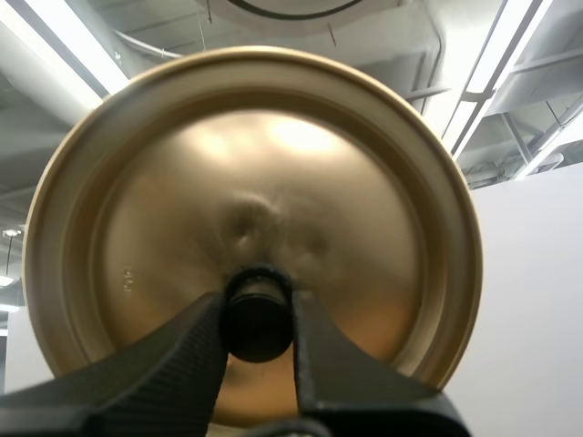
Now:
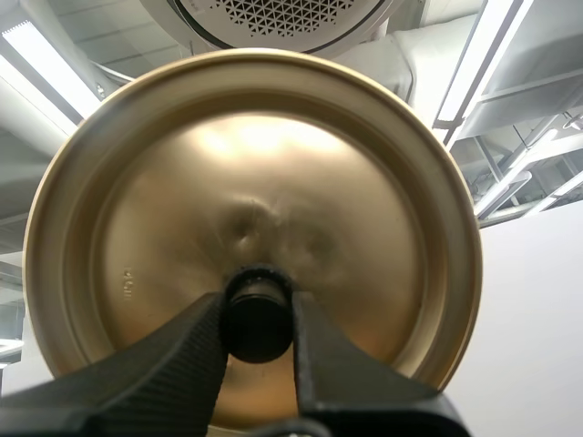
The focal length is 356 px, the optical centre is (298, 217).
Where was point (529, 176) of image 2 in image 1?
[561, 158]
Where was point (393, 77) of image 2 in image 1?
[419, 45]
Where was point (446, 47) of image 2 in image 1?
[479, 12]
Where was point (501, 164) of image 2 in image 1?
[531, 145]
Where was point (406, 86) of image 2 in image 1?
[434, 54]
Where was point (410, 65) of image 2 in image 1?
[438, 31]
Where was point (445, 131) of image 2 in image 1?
[474, 104]
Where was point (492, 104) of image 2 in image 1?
[526, 75]
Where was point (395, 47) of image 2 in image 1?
[423, 13]
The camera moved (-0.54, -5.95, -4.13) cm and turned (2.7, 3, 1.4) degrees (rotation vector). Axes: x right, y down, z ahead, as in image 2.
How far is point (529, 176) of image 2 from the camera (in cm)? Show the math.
Same point in image 1: (561, 158)
Lens distortion: small
Corrected for the turn = (561, 158) rotated by (-2.7, -3, -1.4) degrees = (530, 171)
Disparity in y = 171 - 176 = -5 px, too small to triangulate
Estimated depth ~ 496.6 cm
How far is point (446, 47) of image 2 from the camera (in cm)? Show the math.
Same point in image 1: (479, 12)
Lens distortion: small
Corrected for the turn = (479, 12) rotated by (-2.7, -3, -1.4) degrees = (447, 34)
Disparity in y = 34 - 47 = -13 px
Pixels from centre = 34 - 217 = -183 px
Depth = (focal length * move down - pixels from centre * move ahead) / disparity = (356 * (-5.95) - (-183) * (-4.13)) / (-13) = (-2118.2 - 755.79) / (-13) = -2873.99 / (-13) = 221.1 cm
